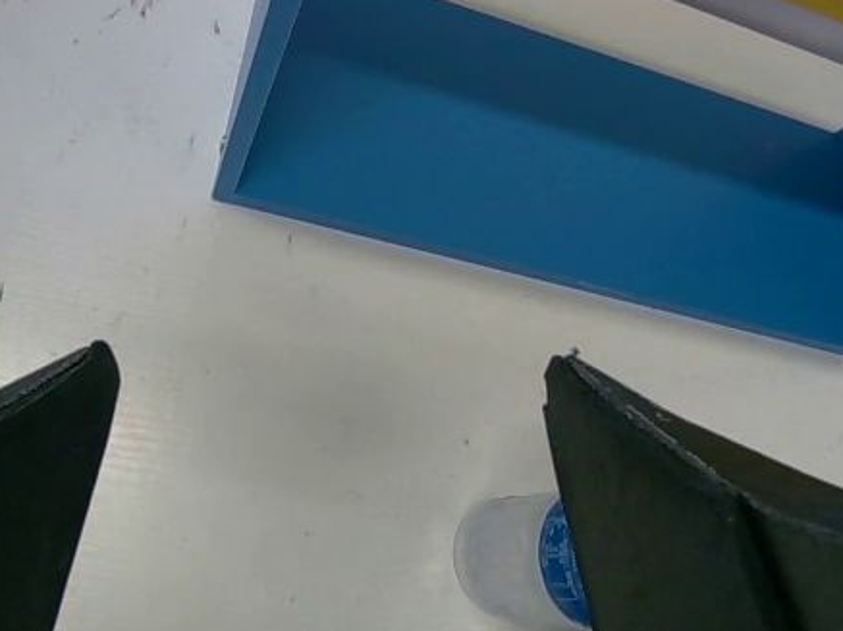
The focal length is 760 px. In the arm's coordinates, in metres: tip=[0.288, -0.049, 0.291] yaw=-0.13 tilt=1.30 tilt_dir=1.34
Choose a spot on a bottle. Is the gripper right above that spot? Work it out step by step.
Bottle: pixel (517, 568)
Going straight down, the gripper lands at: (176, 508)
Offset right in the picture ≈ 0.157 m
Offset up in the picture ≈ -0.028 m
Picture right, in the arm's axes = (cos(yaw), sin(yaw)) = (cos(-0.13), sin(-0.13)) = (0.992, -0.130)
Picture up, in the arm's axes = (-sin(yaw), cos(yaw)) = (0.130, 0.992)
Move = offset right · picture right + offset up · picture up = 0.157 · (0.992, -0.130) + (-0.028) · (0.130, 0.992) = (0.152, -0.048) m
New position = tip + move = (0.288, -0.049) + (0.152, -0.048) = (0.440, -0.097) m
Distance to move = √(0.152² + (-0.048)²) = 0.159 m
Lined up (within 0.02 m)? 0.159 ≥ 0.02, so no
